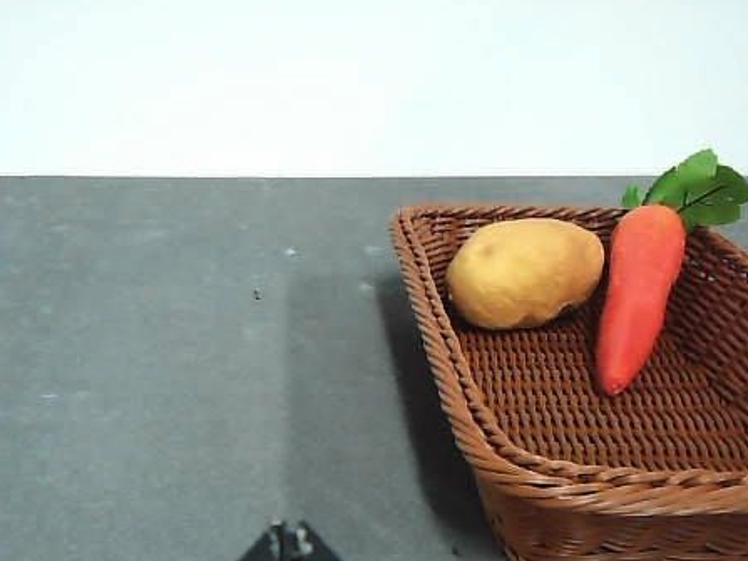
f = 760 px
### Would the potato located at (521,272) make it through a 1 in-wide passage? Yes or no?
No

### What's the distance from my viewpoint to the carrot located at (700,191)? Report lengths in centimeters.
43.9 cm

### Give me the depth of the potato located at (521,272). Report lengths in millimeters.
409 mm

